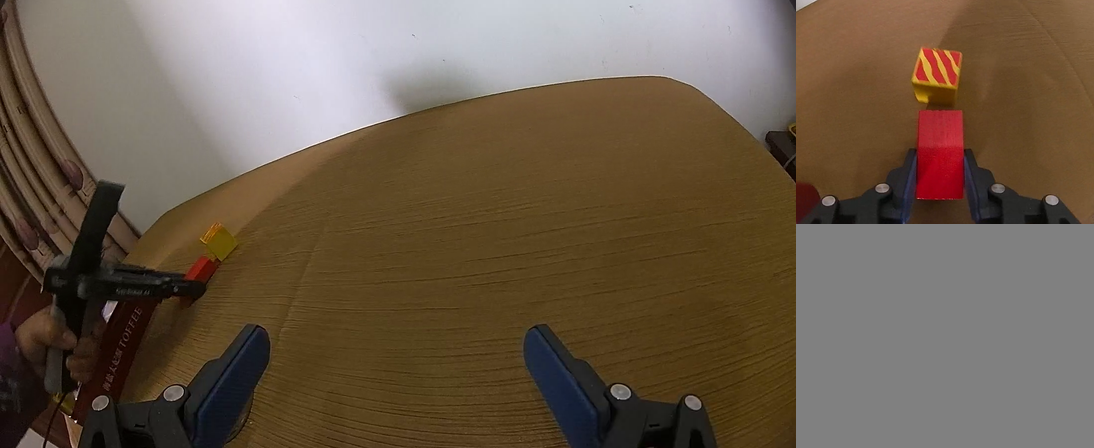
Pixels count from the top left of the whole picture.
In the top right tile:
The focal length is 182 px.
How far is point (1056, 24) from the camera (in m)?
0.171
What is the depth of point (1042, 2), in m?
0.188
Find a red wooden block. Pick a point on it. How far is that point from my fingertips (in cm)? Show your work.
Where the fingertips would meet: pixel (939, 151), depth ≈ 13.1 cm
Red wooden block: pixel (940, 132), depth ≈ 11.6 cm
Forward = object depth − fingertip depth = 11.6 − 13.1 = -1.5 cm
Right of the fingertips ≈ 0.0 cm
Down from the fingertips ≈ -1.7 cm
Total distance = √(forward² + right² + down²) = √((-1.5)² + 0.0² + (-1.7)²) = 2.3 cm
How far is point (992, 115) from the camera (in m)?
0.131
